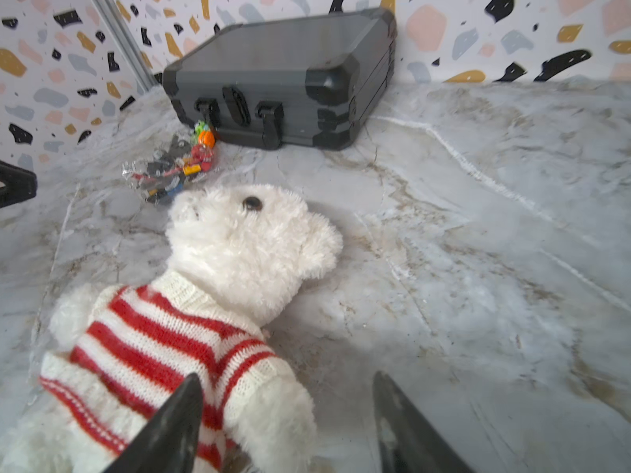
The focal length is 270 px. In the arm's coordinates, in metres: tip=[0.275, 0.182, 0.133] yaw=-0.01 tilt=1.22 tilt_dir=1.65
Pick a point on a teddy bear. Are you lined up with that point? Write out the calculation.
Teddy bear: at (249, 242)
Spot straight below the gripper: (309, 416)
Error right in the image ≈ -0.033 m
Error up in the image ≈ 0.098 m
Image right, in the arm's axes = (cos(yaw), sin(yaw)) = (cos(-0.01), sin(-0.01)) = (1.000, -0.010)
Image up, in the arm's axes = (-sin(yaw), cos(yaw)) = (0.010, 1.000)
Move = error right × image right + error up × image up = -0.033 × (1.000, -0.010) + 0.098 × (0.010, 1.000) = (-0.032, 0.098) m
New position = tip + move = (0.275, 0.182) + (-0.032, 0.098) = (0.243, 0.280) m
Length of the move = √((-0.032)² + 0.098²) = 0.103 m
Lined up (within 0.02 m)? 0.103 ≥ 0.02, so no
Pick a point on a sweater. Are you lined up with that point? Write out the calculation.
Sweater: at (160, 334)
Spot straight below the gripper: (309, 416)
Error right in the image ≈ -0.080 m
Error up in the image ≈ 0.038 m
Image right, in the arm's axes = (cos(yaw), sin(yaw)) = (cos(-0.01), sin(-0.01)) = (1.000, -0.010)
Image up, in the arm's axes = (-sin(yaw), cos(yaw)) = (0.010, 1.000)
Move = error right × image right + error up × image up = -0.080 × (1.000, -0.010) + 0.038 × (0.010, 1.000) = (-0.080, 0.039) m
New position = tip + move = (0.275, 0.182) + (-0.080, 0.039) = (0.195, 0.221) m
Length of the move = √((-0.080)² + 0.039²) = 0.089 m
Lined up (within 0.02 m)? 0.089 ≥ 0.02, so no
